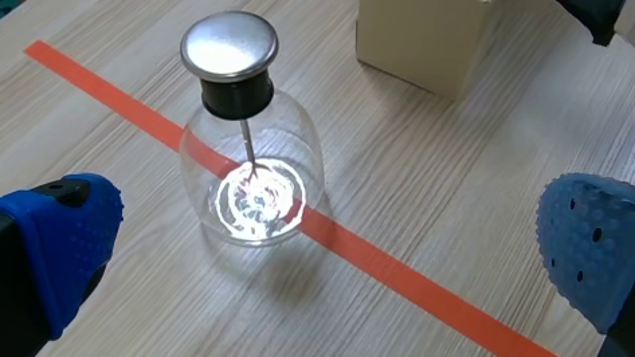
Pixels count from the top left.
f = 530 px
Before I do anything, I need to know how wide the metal cap is. Answer in millimetres.
=> Roughly 48 mm.
Ranking the cardboard box @ x=426, y=8 and the metal cap by distance from the camera, which comes out farther?
=> The cardboard box sits farther back.
The metal cap @ x=228, y=46 is how far from the cardboard box @ x=426, y=8 (millimetres)?
=> approx 176 mm
